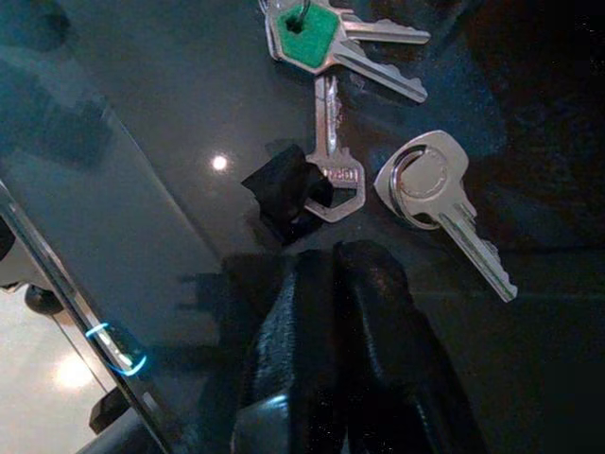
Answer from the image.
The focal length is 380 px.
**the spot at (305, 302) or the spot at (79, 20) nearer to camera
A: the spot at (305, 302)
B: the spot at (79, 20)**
A

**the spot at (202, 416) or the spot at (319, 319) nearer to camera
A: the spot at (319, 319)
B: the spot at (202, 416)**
A

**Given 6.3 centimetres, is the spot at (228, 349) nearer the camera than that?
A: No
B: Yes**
A

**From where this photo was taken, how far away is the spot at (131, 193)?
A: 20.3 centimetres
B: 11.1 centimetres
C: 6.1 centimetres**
B

